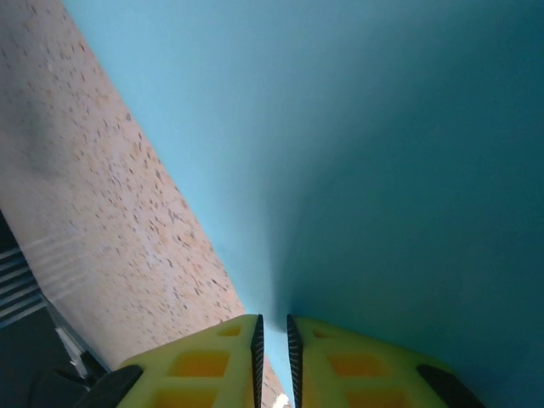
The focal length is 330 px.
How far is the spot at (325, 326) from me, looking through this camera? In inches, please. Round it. about 3 in
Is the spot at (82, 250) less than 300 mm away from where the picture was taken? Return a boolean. true
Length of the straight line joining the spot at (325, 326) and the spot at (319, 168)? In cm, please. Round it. about 4 cm
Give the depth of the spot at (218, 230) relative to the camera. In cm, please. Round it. about 10 cm
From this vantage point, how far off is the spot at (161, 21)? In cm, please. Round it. about 8 cm
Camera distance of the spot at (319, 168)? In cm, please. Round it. about 6 cm
